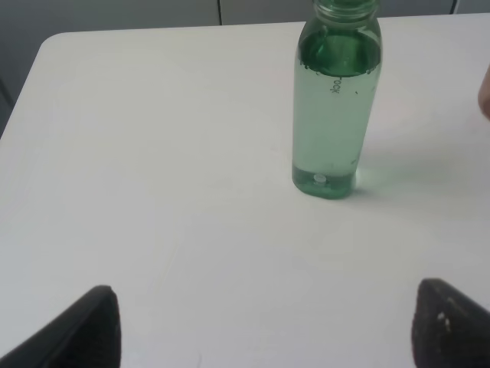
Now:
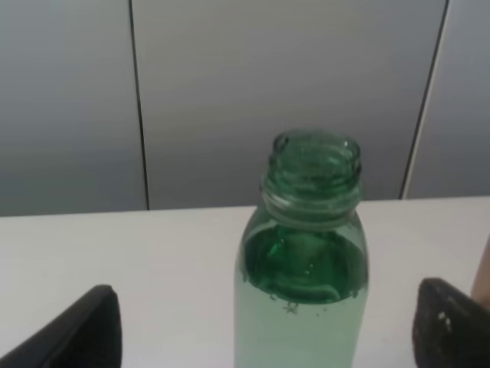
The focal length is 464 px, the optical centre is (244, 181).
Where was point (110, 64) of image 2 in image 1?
out of view
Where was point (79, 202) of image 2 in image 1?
[164, 21]
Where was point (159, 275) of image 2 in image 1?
[237, 78]
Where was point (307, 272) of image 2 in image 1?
[341, 57]
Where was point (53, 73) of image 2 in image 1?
out of view
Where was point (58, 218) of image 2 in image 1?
[154, 34]
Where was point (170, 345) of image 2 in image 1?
[248, 124]
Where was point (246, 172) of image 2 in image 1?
out of view
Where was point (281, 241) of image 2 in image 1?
[326, 40]
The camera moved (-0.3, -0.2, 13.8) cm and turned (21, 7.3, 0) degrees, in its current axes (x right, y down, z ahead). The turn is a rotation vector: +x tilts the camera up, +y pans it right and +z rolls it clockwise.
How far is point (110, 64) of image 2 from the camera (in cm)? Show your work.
Same point in image 1: out of view, so can't triangulate
Depth ≈ 54.0 cm
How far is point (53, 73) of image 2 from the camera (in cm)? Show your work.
Same point in image 1: out of view, so can't triangulate
Depth ≈ 54.1 cm
